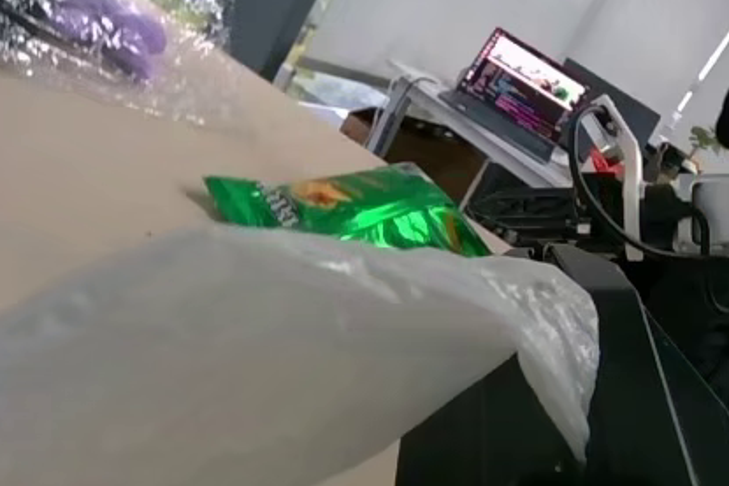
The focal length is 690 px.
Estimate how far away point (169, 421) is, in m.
0.086
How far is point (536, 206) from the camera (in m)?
0.465
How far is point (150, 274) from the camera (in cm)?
9.5
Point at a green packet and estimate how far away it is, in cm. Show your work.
Pixel: (387, 206)
Edges: (207, 186), (457, 211)
Apparent size = sqrt((457 - 207)^2 + (211 - 186)^2) = 251 px
Real size ≈ 16.2 cm
Distance = focal length * real size / apparent size = 690 * 16.2 / 251 = 44.5 cm
